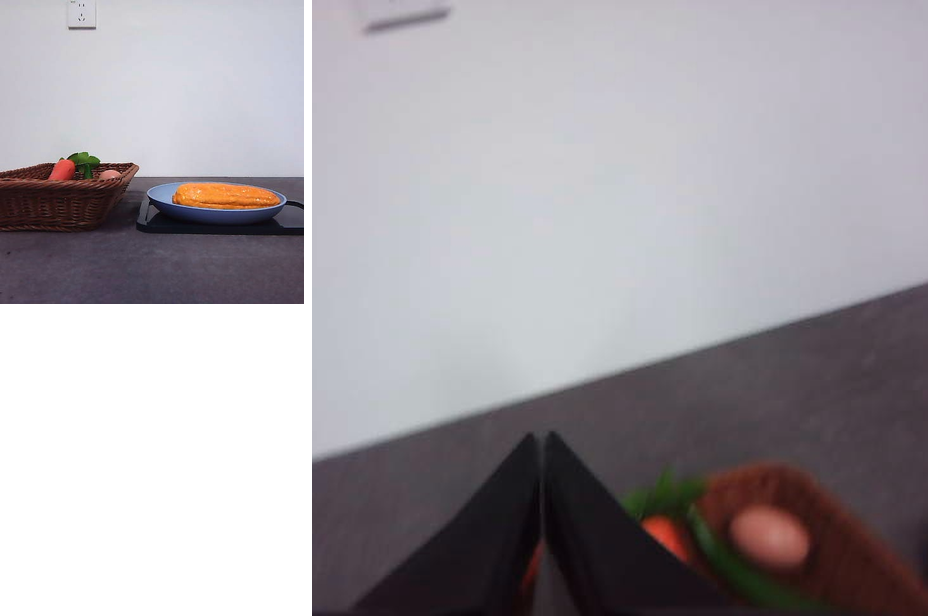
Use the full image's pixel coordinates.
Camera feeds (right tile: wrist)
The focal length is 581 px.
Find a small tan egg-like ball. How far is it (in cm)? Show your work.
Position in the image: (771, 537)
Opposite edges: (769, 506), (769, 568)
Apparent size = 568 - 506 = 62 px
Actual size: about 4.7 cm
Distance from the camera = focal length * actual size / apparent size = 581 * 4.7 / 62 = 44.0 cm
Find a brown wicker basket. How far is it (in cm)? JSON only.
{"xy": [841, 540], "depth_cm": 43.8}
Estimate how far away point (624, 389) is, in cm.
77.8
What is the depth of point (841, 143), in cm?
78.1
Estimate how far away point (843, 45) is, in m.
0.736
